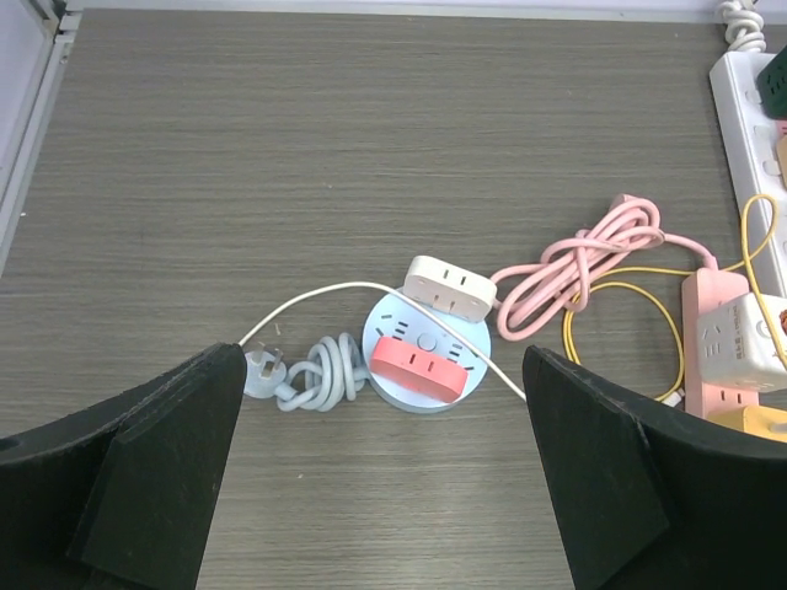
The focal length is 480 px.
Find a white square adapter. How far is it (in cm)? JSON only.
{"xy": [440, 285], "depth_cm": 33.3}
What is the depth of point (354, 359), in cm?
37.6
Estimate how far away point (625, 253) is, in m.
0.42
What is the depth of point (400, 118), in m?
0.48
